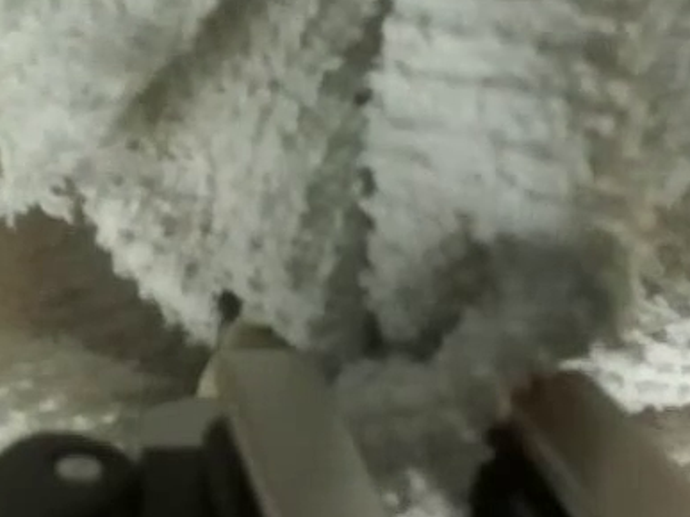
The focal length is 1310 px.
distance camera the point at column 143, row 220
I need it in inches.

5.6 inches.

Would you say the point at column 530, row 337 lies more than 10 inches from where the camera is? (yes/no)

No.

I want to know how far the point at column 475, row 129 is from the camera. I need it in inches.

4.9 inches.

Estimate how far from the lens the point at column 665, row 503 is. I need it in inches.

4.5 inches.

